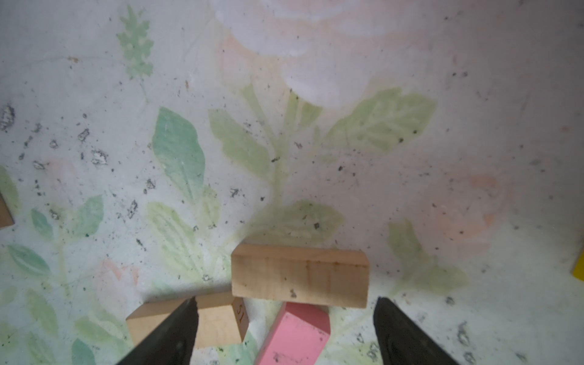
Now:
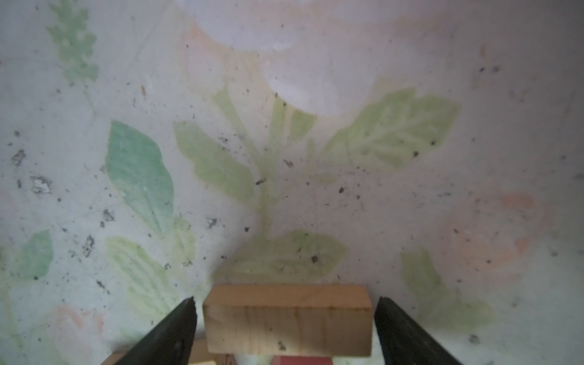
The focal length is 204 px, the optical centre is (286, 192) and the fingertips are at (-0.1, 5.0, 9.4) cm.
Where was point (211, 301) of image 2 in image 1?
[237, 253]
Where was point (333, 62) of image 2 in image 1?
[336, 66]
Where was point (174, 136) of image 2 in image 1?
[208, 121]
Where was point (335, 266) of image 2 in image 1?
[333, 232]
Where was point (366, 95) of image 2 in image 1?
[362, 92]
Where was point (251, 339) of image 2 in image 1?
[268, 286]
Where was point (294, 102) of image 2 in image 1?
[305, 96]
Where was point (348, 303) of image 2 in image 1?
[350, 260]
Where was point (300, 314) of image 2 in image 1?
[310, 267]
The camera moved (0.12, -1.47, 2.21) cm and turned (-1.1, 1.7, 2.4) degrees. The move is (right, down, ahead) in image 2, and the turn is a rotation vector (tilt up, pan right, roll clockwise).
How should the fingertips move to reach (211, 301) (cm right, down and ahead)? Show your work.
Match in image 1: (237, 253)
Lens distortion: small
With the camera's turn undone = (237, 253) rotated by (1.1, -1.7, -2.4) degrees = (233, 251)
Shift in y = 251 - 301 = -50 px
Pixels from centre = 251 - 192 = 59 px
Depth = (focal length * move down - pixels from centre * move ahead) / shift = (204 * (-1.47) - 59 * 2.21) / (-50) = (-299.88 - 130.39) / (-50) = -430.27 / (-50) = 8.6 cm
Right of the camera ≈ -3.2 cm
Down from the camera ≈ 4.3 cm
From the fingertips = (right, down, depth) - fingertips = (-3.2, 4.3, 8.6) - (-0.1, 5.0, 9.4) = (-3.1, -0.7, -0.8) cm
Between the fingers? maybe
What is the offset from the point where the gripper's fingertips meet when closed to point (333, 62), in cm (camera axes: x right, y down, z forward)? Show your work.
Match in image 1: (336, 66)
Lens distortion: small
With the camera's turn undone = (336, 66) rotated by (1.1, -1.7, -2.4) degrees = (325, 59)
Shift in x = 325 - 333 = -8 px, too small to triangulate
Depth ≈ 8.2 cm
Right of the camera ≈ 1.9 cm
Down from the camera ≈ -4.9 cm
From the fingertips = (right, down, depth) - fingertips = (1.9, -4.9, 8.2) - (-0.1, 5.0, 9.4) = (2.0, -9.9, -1.2) cm
Between the fingers? no
